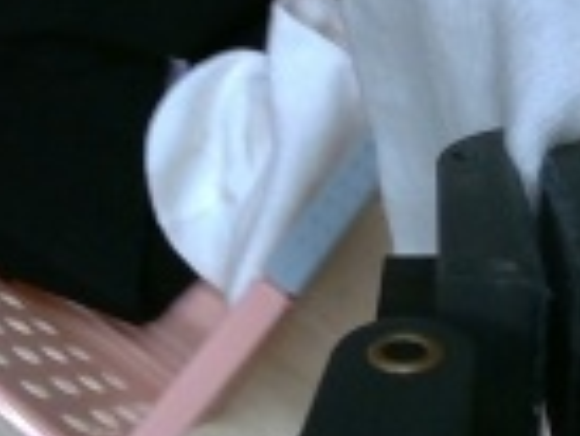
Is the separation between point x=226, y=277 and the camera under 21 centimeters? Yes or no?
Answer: No
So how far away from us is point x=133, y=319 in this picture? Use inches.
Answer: 12.5 inches
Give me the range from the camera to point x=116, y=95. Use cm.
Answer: 32.2 centimeters
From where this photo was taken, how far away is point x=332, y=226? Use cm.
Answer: 23.7 centimeters
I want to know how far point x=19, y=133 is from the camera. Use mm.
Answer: 320 millimeters
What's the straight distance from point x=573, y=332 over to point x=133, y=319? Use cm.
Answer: 25.1 centimeters
